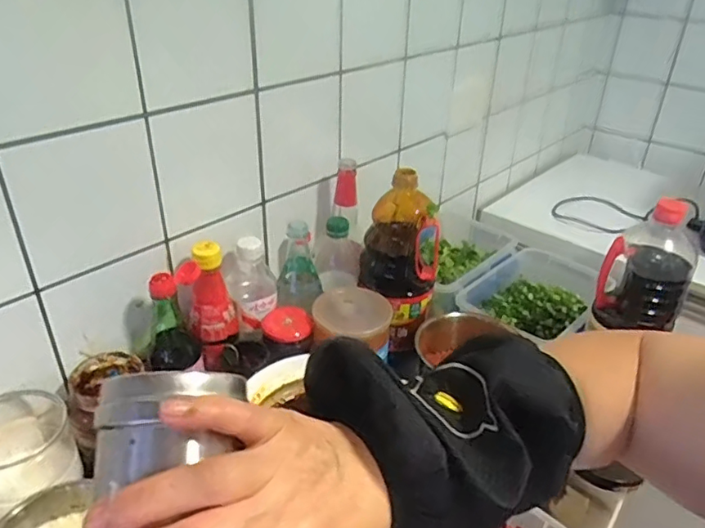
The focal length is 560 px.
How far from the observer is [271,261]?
2.742ft

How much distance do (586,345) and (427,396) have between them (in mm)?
128

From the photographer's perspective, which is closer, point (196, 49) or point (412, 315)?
point (196, 49)

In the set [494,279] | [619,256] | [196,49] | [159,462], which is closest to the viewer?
[159,462]

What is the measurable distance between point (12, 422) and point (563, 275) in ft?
3.116

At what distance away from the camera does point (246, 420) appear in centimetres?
22.6

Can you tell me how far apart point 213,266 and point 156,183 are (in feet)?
0.373

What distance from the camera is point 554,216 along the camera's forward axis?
136.5cm

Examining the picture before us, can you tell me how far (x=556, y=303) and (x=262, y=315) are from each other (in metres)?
0.533

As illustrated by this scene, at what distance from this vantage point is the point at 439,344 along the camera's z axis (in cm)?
84.8

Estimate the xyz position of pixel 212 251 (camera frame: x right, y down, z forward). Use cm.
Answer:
(-16.6, -1.5, 66.4)

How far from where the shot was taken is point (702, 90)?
185.9cm

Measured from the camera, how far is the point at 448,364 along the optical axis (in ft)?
1.023

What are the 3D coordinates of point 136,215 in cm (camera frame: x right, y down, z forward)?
(-25.4, -5.7, 66.3)

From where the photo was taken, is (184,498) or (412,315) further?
(412,315)

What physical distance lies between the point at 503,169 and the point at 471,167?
220 millimetres

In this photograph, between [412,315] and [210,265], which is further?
[412,315]

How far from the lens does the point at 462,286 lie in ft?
3.124

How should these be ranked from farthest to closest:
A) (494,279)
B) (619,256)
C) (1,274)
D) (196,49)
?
(494,279) > (619,256) > (196,49) > (1,274)

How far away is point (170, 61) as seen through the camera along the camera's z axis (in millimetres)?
590

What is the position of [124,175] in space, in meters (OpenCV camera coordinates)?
(-0.259, -0.101, 0.639)

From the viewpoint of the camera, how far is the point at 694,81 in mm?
1762

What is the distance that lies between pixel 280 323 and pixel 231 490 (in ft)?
1.732
